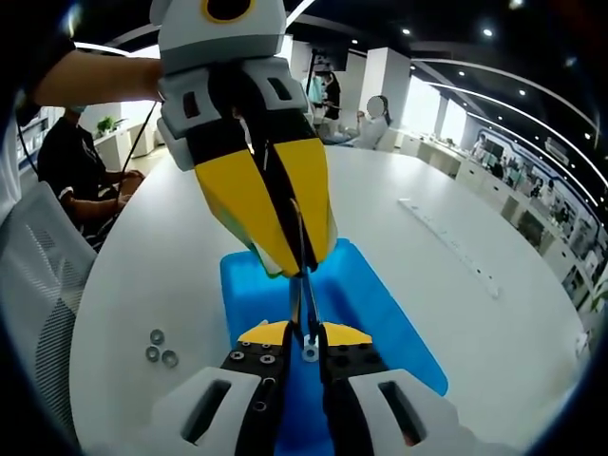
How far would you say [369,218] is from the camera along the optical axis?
33.6 centimetres

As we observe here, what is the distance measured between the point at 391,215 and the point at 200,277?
332mm

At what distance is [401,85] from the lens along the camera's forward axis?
3051 mm

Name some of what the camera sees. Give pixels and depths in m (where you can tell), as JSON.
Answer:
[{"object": "blue container", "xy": [380, 313], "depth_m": 0.148}, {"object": "chair", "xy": [38, 284]}, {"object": "white power strip", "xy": [447, 237], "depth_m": 0.323}]

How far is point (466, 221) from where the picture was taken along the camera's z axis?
0.40m

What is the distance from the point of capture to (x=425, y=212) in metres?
0.39

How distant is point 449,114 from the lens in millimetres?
3779

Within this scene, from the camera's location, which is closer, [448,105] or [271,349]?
[271,349]

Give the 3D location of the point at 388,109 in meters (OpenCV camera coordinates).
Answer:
(0.855, -1.282, 1.690)

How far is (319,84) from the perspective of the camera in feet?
4.84

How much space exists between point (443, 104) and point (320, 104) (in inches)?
186.33

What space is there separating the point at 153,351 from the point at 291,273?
16.5 cm

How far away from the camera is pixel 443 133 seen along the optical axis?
13.567 ft

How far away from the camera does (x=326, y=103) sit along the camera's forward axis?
165.3cm

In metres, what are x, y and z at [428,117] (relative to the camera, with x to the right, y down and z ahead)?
(3.167, -2.971, 3.842)

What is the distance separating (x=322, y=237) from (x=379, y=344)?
0.13 m

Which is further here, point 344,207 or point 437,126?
point 437,126

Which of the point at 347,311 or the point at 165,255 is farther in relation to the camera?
the point at 165,255
